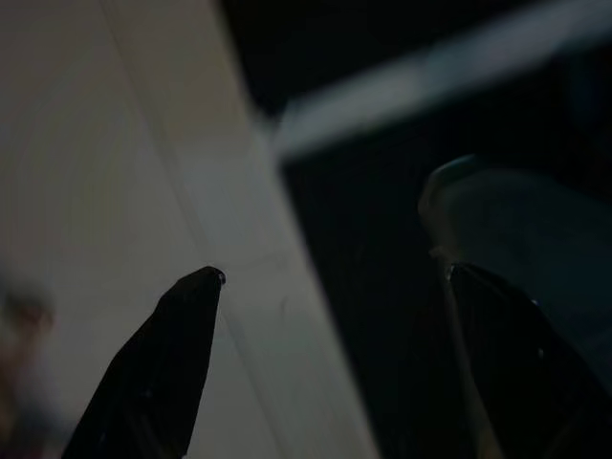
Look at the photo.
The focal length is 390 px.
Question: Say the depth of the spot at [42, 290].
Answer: 801 mm

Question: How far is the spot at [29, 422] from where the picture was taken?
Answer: 793 mm

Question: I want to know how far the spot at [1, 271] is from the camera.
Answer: 760 mm

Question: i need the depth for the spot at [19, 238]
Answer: 801 mm

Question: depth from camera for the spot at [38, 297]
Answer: 799 mm

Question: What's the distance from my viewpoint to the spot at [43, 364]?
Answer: 823 mm

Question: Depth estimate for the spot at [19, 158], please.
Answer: 793 mm

